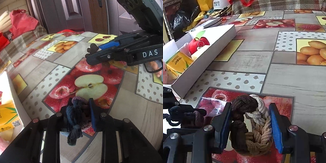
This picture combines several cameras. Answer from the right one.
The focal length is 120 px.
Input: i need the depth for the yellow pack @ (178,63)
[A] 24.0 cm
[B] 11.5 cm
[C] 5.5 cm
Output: A
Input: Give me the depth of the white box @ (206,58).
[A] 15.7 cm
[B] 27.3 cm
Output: B
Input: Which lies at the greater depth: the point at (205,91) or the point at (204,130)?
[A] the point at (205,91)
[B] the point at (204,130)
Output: A
